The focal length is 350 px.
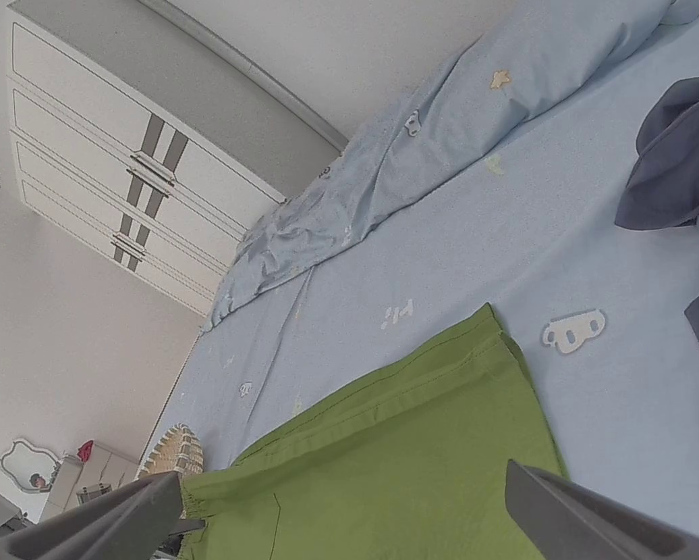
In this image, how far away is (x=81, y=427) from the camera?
2615 millimetres

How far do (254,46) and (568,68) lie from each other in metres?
1.49

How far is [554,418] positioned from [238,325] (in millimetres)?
932

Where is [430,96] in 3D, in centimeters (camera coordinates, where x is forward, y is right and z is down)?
(59.4, 14.8, -33.3)

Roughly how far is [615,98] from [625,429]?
35.3 centimetres

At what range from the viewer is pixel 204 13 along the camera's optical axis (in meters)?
1.30

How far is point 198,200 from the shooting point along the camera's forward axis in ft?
5.15

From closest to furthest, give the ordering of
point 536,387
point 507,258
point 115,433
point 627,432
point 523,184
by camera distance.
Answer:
point 627,432 < point 536,387 < point 507,258 < point 523,184 < point 115,433

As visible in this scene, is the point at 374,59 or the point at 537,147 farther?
the point at 374,59

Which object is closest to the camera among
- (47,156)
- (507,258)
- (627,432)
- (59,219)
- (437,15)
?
(627,432)

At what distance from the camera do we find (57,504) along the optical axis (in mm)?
2115

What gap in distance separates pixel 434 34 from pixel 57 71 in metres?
1.57

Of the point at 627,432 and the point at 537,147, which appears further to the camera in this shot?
the point at 537,147

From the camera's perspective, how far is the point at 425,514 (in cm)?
22.1

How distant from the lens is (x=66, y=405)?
8.477 feet

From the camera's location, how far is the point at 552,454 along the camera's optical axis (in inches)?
7.51

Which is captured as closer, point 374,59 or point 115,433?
point 374,59

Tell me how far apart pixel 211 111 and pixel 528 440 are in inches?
61.08

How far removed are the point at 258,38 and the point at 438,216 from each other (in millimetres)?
1447

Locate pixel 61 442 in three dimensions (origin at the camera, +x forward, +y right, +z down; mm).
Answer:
(2473, -2733, 1503)

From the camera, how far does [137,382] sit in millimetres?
2977

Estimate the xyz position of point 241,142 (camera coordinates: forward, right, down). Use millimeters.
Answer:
(1377, -444, -579)

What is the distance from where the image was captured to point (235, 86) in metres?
1.46
